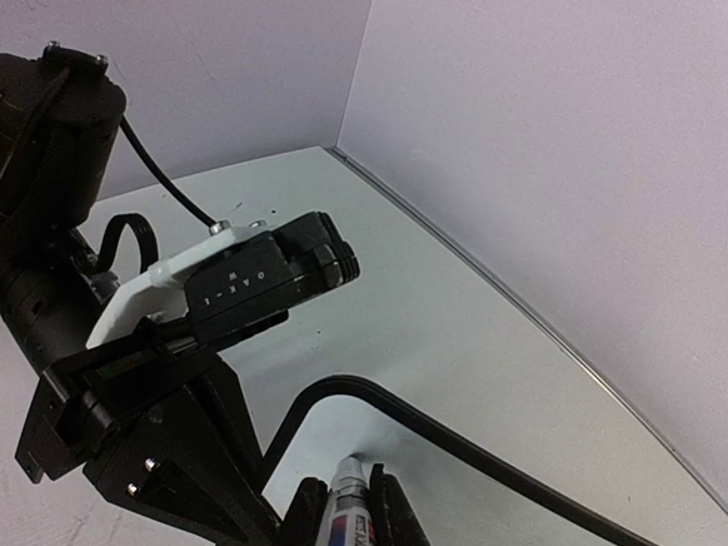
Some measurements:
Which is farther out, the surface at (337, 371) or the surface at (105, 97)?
the surface at (337, 371)

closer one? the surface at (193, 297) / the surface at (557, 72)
the surface at (193, 297)

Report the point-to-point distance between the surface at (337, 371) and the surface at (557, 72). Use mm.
approximately 391 mm

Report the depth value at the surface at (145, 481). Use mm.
approximately 134 mm

